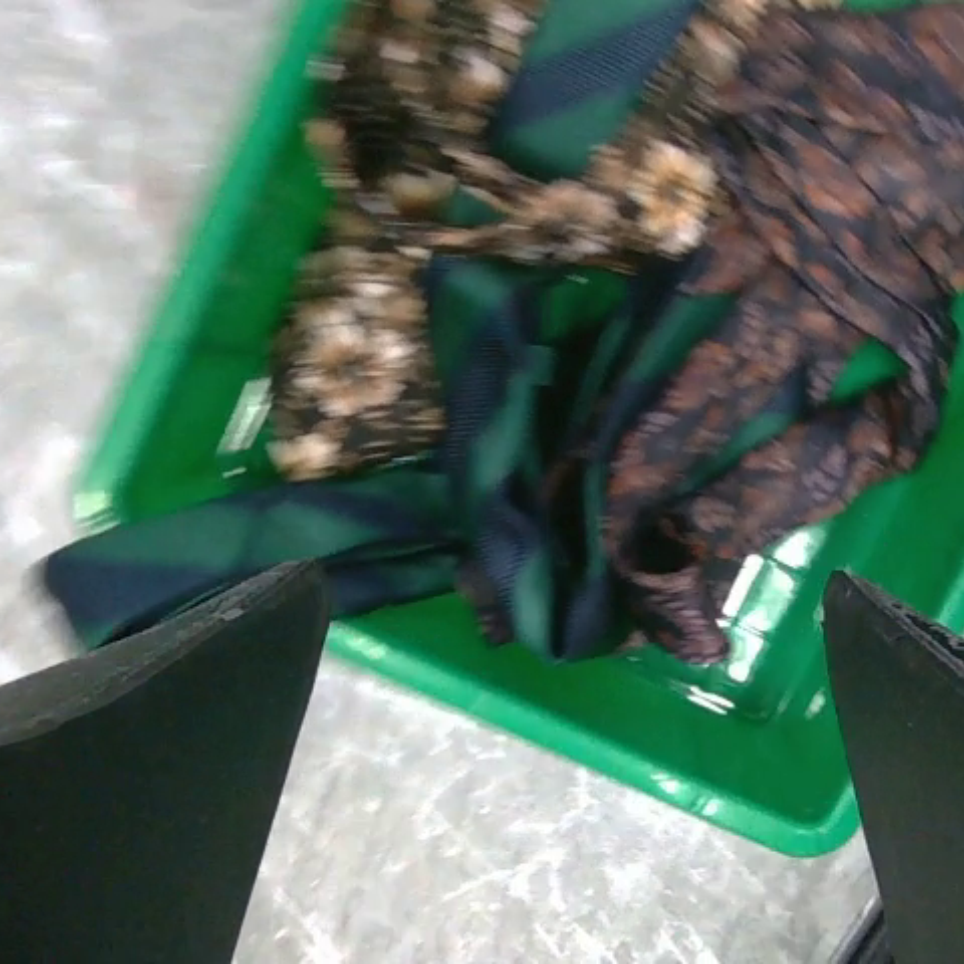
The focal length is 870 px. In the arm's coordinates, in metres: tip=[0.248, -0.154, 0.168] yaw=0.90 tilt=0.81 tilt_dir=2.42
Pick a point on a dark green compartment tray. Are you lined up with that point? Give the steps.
Dark green compartment tray: at (719, 738)
Where the gripper would land if it went straight down: (567, 519)
Gap right in the picture: about 0.053 m
Gap up in the picture: about -0.078 m
Picture right, in the arm's axes = (cos(yaw), sin(yaw)) = (cos(0.90), sin(0.90)) = (0.622, 0.783)
Picture up, in the arm's axes = (-sin(yaw), cos(yaw)) = (-0.783, 0.622)
Move = gap right * picture right + gap up * picture up = 0.053 * (0.622, 0.783) + (-0.078) * (-0.783, 0.622) = (0.094, -0.007) m
New position = tip + move = (0.248, -0.154) + (0.094, -0.007) = (0.342, -0.161) m
Distance to move = sqrt(0.094^2 + (-0.007)^2) = 0.094 m
Lined up (within 0.02 m)? 0.094 >= 0.02, so no
